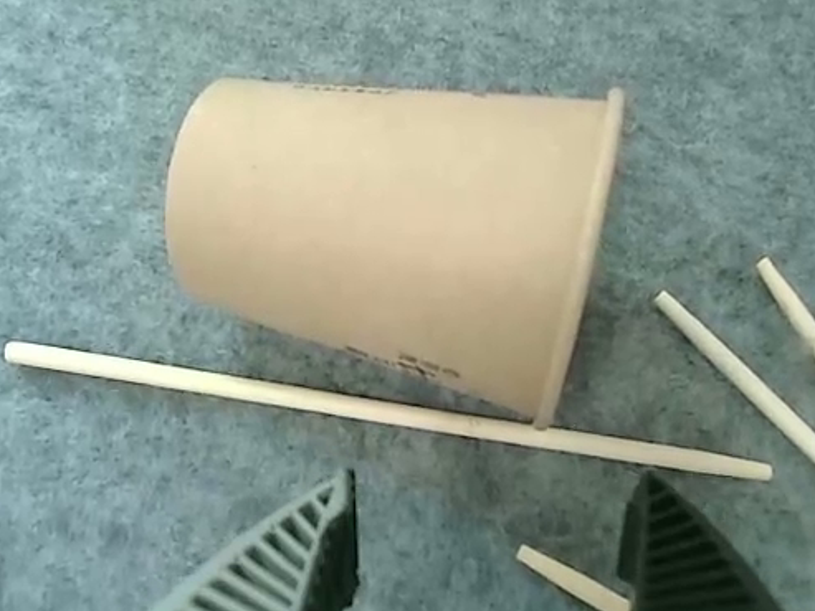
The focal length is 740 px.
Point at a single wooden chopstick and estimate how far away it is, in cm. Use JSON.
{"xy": [377, 407], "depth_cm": 17.9}
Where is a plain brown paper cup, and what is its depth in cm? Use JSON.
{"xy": [394, 246], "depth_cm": 13.1}
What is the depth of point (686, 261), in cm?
19.2
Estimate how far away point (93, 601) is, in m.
0.17
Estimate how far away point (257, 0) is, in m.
0.21
